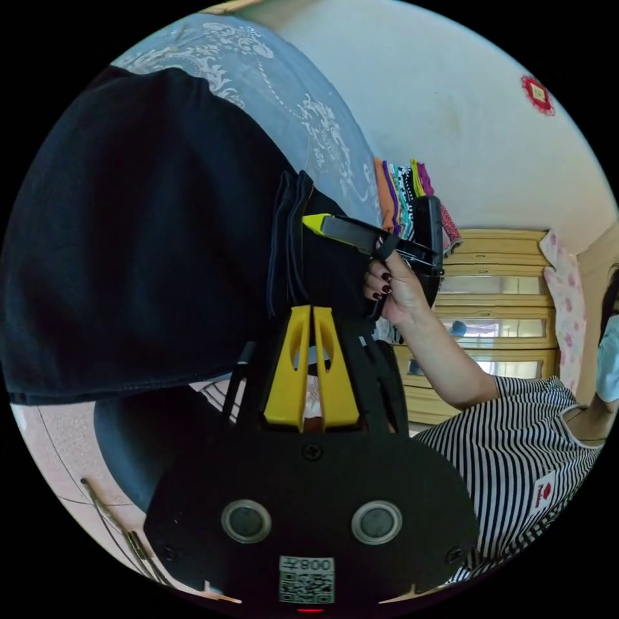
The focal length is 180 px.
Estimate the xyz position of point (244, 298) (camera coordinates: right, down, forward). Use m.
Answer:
(-0.087, -0.021, 0.227)

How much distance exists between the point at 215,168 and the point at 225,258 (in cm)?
12.9

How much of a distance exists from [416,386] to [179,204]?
2.831m

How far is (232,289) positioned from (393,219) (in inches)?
46.88

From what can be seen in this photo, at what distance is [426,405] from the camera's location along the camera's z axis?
2.068 metres

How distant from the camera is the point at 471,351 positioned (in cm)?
181.7

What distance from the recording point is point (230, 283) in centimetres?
20.9

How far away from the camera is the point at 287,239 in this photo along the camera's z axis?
0.911 ft

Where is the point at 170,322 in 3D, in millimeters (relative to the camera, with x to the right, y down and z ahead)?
(-139, 7, 147)

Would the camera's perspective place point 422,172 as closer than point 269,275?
No

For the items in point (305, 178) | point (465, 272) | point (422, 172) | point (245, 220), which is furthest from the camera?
point (465, 272)

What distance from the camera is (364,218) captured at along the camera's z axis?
759 mm

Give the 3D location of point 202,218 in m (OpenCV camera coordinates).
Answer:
(-0.128, -0.114, 0.174)

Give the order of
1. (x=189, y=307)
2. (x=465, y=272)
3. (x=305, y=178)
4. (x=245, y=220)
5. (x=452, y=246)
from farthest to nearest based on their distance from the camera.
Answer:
(x=465, y=272)
(x=452, y=246)
(x=305, y=178)
(x=245, y=220)
(x=189, y=307)

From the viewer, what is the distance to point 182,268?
0.520ft

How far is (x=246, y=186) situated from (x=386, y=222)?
1.080m

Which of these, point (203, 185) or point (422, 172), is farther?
point (422, 172)

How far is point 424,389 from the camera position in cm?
210.9

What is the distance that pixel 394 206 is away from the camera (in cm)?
100.9

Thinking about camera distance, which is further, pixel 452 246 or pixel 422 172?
pixel 452 246

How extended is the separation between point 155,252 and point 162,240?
15 millimetres

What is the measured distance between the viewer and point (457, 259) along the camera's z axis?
189.6cm

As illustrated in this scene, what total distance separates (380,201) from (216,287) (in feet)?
4.194
